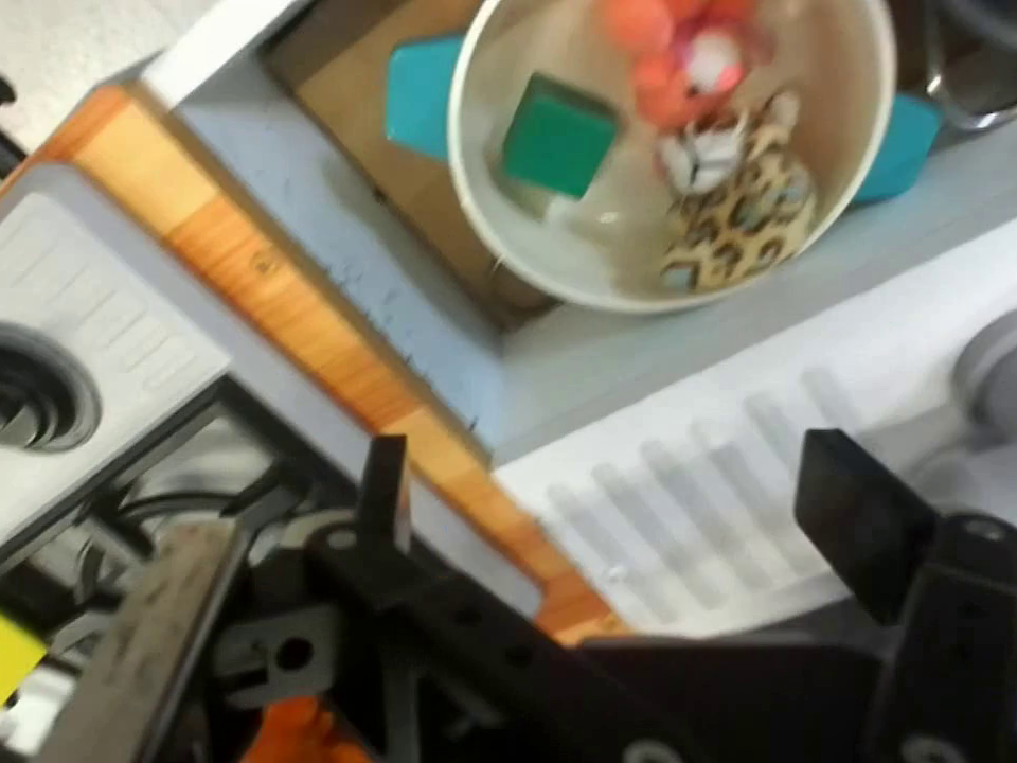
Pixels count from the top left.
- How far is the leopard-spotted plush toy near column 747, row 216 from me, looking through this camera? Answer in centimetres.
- Looks like 24.3 centimetres.
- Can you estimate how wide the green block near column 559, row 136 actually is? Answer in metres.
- Best guess: 0.033 metres.
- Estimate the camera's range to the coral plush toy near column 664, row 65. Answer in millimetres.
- The camera is 244 millimetres from the coral plush toy near column 664, row 65.
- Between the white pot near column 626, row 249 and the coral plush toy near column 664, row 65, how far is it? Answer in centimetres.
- Just about 6.0 centimetres.
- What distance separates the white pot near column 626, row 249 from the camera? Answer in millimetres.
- Roughly 269 millimetres.
